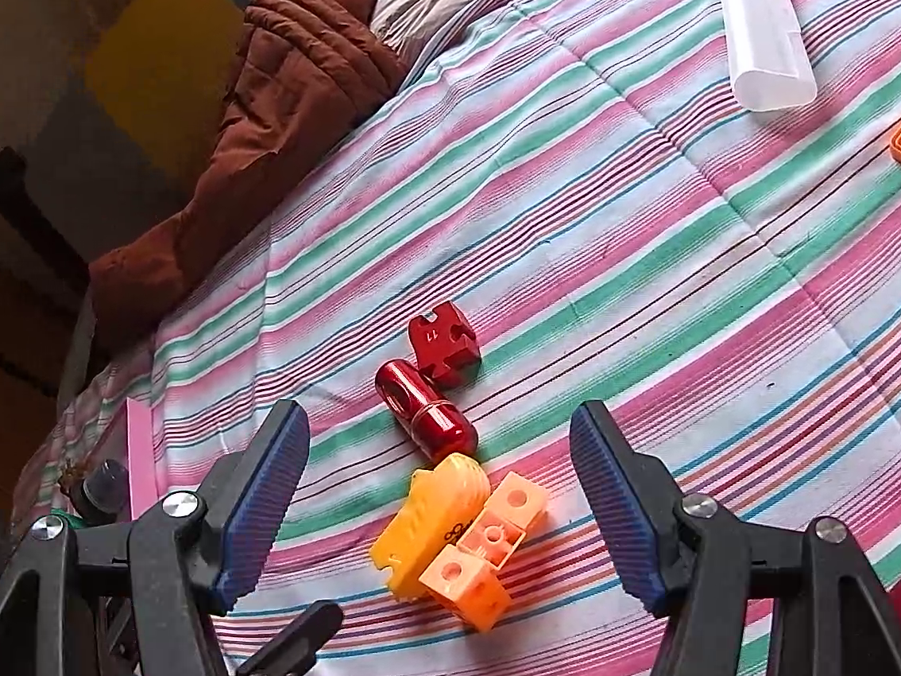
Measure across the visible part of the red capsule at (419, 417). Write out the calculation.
Real size ≈ 2.4 cm
Edges: (405, 429), (443, 397)
Size in the image = sqrt((443 - 405)^2 + (429 - 397)^2) = 50 px
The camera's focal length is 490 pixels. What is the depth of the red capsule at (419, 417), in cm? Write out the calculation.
Distance from the camera = focal length * real size / size in the image = 490 * 2.4 / 50 = 23.5 cm
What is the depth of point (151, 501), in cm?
33.3
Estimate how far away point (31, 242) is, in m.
1.03
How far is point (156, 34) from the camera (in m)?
0.80
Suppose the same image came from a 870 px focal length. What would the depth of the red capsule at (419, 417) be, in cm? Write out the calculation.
Distance from the camera = focal length * real size / size in the image = 870 * 2.4 / 50 = 41.8 cm
